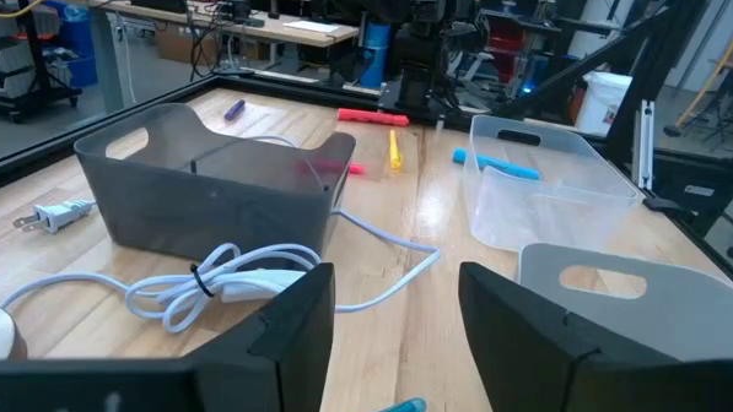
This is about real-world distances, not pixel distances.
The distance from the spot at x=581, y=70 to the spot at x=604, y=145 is 149 millimetres.
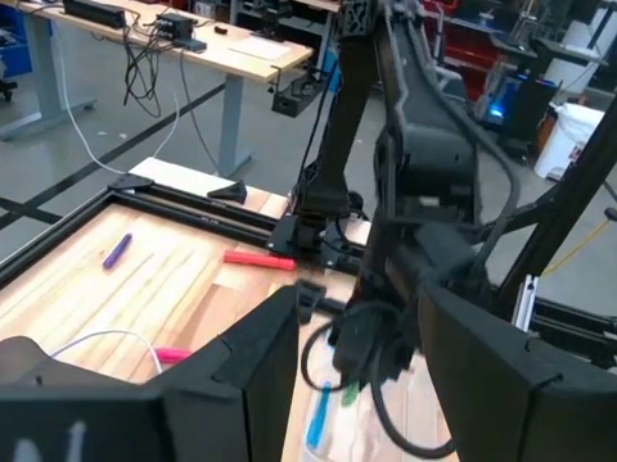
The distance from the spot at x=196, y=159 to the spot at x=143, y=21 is 863 millimetres.
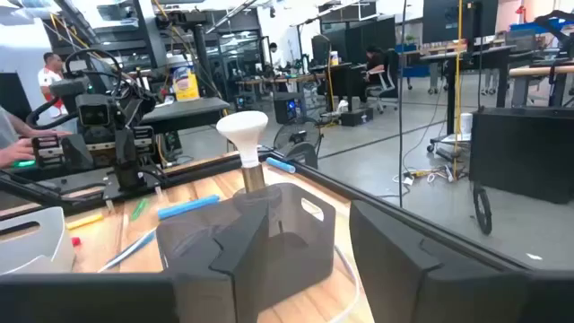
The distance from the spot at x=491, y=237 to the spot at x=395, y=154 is 1611 millimetres.
